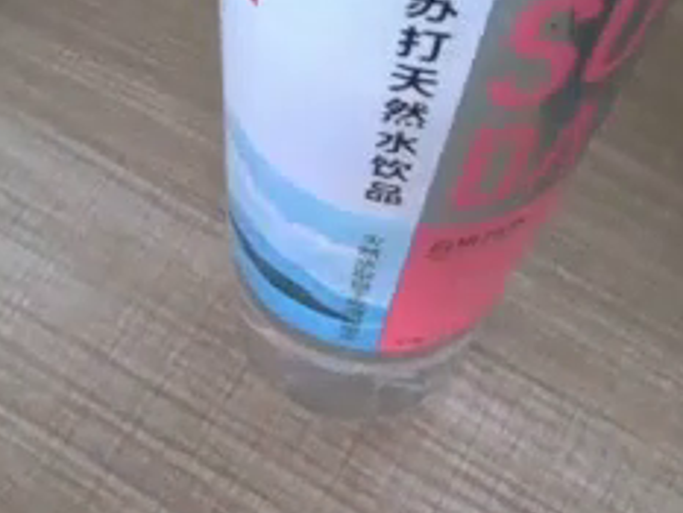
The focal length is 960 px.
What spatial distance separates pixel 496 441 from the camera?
220mm

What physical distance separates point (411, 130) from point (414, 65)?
1.1 centimetres

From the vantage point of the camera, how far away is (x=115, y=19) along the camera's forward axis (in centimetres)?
26.2

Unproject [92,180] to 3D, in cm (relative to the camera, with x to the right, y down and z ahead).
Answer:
(-6.4, -1.9, 24.1)

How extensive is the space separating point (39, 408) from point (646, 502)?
140 mm

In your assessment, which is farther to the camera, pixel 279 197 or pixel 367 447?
pixel 367 447

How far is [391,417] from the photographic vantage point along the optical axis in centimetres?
22.0

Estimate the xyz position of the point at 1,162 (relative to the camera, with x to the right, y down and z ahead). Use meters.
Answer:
(-0.087, -0.024, 0.241)

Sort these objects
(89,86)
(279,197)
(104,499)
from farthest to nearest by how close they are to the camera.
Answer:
(89,86), (104,499), (279,197)

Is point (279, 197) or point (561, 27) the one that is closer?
point (561, 27)

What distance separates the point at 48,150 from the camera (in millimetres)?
243

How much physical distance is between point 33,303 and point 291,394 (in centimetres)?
6.7

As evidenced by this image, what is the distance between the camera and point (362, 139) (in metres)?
0.125

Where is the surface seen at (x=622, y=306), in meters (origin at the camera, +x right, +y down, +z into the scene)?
(0.068, 0.012, 0.237)

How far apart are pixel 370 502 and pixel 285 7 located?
130mm

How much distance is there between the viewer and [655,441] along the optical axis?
0.223 m

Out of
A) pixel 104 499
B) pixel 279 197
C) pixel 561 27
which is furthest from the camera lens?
pixel 104 499

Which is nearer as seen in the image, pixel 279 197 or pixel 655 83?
pixel 279 197

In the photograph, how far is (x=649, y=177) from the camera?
9.95 inches

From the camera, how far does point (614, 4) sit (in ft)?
0.359

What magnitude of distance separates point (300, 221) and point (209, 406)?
0.284 feet

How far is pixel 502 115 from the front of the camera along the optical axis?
0.396 ft

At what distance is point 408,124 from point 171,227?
0.127 meters
